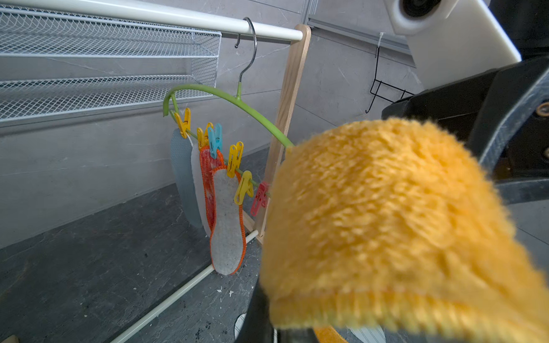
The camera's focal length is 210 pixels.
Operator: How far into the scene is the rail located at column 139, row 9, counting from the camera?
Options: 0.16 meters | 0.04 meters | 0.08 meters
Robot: 0.16 meters
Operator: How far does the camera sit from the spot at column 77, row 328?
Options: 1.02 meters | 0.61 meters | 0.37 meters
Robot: 0.37 meters
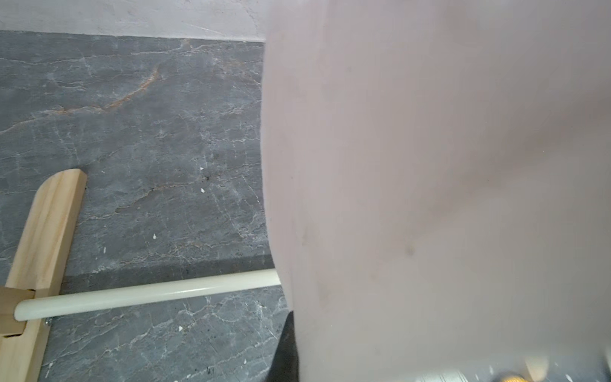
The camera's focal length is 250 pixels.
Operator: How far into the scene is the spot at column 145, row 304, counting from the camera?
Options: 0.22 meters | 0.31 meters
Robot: 0.22 meters
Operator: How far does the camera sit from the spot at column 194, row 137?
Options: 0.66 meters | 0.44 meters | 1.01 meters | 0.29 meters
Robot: 0.29 meters
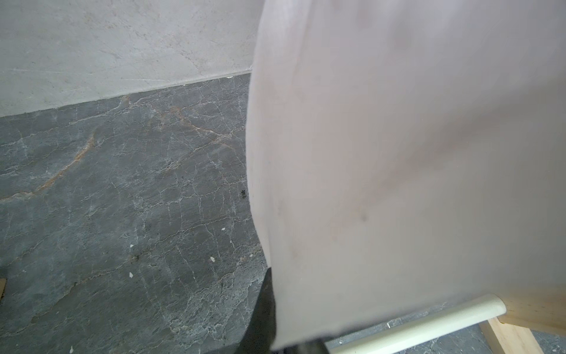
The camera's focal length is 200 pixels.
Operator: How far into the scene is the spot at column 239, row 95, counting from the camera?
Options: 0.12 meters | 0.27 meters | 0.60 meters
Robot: 0.27 meters
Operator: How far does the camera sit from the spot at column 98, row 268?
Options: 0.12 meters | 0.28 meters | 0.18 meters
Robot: 0.18 meters
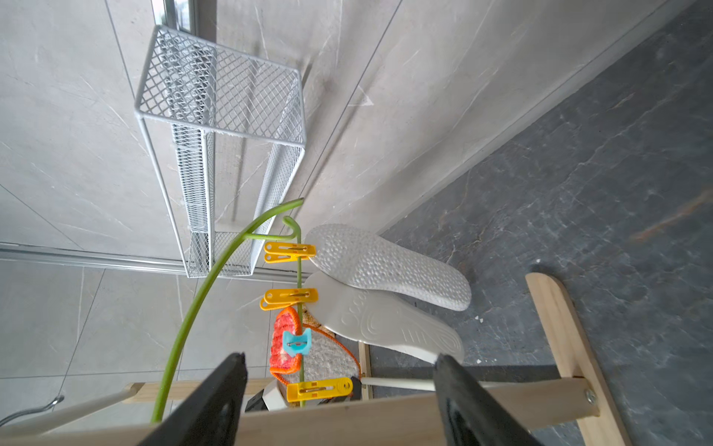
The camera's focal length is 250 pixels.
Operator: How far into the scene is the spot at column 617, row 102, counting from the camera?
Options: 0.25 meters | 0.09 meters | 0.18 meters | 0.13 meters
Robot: 0.25 meters
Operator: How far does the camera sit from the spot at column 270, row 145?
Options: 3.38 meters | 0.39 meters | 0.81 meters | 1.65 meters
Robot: 0.39 meters
